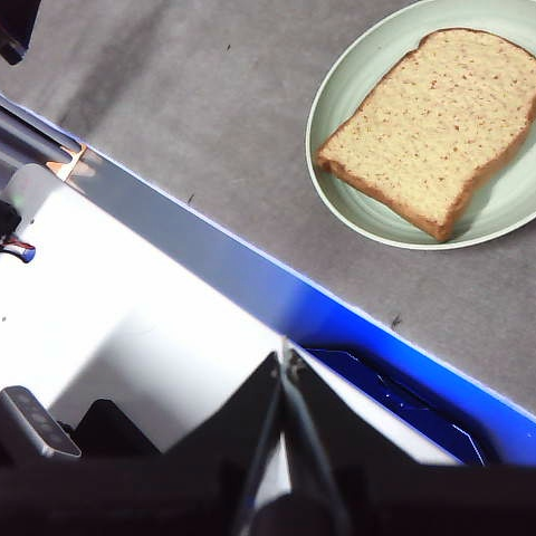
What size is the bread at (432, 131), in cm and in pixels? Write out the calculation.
Real span ~ 13.9 cm
Opposite edges: (379, 200), (505, 39)
Apparent span = sqrt((505 - 379)**2 + (200 - 39)**2) = 204 px
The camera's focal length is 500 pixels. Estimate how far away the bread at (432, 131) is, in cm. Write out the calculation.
Distance from the camera = focal length * real span / apparent span = 500 * 13.9 / 204 = 34.1 cm
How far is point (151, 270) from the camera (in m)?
0.440
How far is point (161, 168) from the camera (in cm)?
47.3
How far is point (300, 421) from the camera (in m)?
0.097
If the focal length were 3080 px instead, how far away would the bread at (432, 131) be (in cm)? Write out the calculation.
Distance from the camera = focal length * real span / apparent span = 3080 * 13.9 / 204 = 209.9 cm
